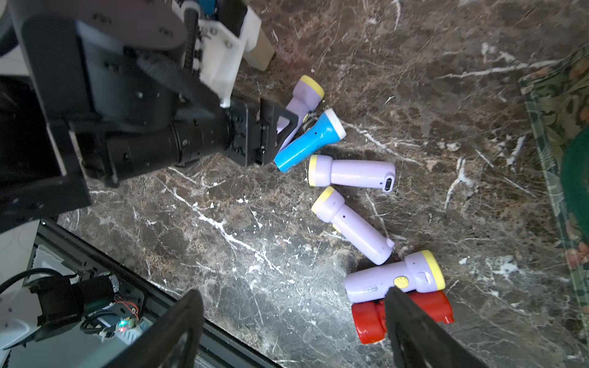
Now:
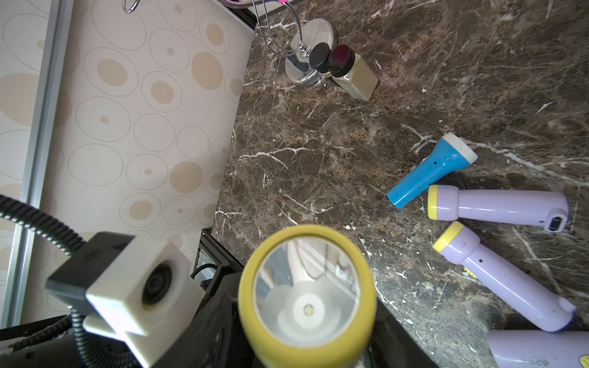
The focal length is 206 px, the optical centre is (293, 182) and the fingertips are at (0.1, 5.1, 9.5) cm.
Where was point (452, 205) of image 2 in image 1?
[326, 171]
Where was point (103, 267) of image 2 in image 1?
out of view
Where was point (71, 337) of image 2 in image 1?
out of view
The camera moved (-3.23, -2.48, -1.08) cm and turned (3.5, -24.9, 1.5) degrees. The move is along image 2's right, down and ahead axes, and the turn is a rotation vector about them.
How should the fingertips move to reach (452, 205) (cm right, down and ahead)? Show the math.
Match in image 1: (326, 171)
Lens distortion: small, but non-square pixels can throw off triangulation
Estimated depth ≈ 26.1 cm
Right of the camera ≈ 20.1 cm
Down from the camera ≈ 2.6 cm
Offset = (right, down, depth) - fingertips = (20.1, 2.6, 26.1) - (0.1, 5.1, 9.5) = (20.0, -2.5, 16.6) cm
Between the fingers? no
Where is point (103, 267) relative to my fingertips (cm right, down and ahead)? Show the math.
Match in image 1: out of view, so can't triangulate
Estimated depth ≈ 9.1 cm
Right of the camera ≈ -8.3 cm
Down from the camera ≈ 3.5 cm
Offset = (right, down, depth) - fingertips = (-8.3, 3.5, 9.1) - (0.1, 5.1, 9.5) = (-8.4, -1.6, -0.4) cm
Between the fingers? no
